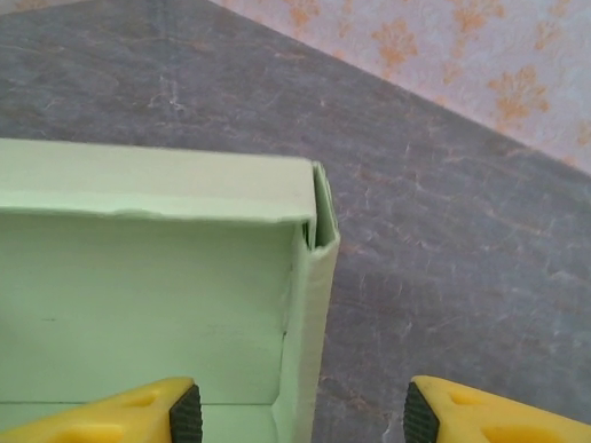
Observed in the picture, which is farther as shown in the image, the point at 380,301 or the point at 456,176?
the point at 456,176

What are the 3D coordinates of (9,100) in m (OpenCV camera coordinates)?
(-0.250, -0.106, 0.394)

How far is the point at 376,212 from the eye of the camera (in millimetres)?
331

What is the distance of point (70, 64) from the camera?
0.45 metres

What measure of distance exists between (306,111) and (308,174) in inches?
13.24

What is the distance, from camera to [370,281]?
0.919 ft

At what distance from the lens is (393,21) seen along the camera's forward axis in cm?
47.9

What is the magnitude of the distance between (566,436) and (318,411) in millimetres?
165

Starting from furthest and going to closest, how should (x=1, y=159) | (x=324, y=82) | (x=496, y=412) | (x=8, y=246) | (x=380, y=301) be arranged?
(x=324, y=82) → (x=380, y=301) → (x=8, y=246) → (x=1, y=159) → (x=496, y=412)

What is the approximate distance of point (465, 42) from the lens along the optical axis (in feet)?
1.43

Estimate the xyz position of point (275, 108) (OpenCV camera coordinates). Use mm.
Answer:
(-19, -108, 431)

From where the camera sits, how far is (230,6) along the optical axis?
631mm

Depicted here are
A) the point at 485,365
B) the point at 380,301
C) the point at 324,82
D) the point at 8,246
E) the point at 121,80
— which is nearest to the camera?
the point at 8,246

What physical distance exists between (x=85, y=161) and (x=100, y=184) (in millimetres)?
13

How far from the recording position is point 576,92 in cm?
38.8

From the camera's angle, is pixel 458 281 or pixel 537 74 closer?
pixel 458 281

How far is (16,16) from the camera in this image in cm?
52.9

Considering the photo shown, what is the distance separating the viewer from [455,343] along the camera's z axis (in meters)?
0.25

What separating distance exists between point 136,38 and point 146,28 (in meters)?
0.04

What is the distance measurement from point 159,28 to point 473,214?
1.422 ft

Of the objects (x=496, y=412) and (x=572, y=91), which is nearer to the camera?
(x=496, y=412)

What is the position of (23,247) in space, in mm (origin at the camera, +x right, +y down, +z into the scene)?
(-81, 8, 133)

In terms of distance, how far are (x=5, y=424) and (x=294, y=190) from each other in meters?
0.16
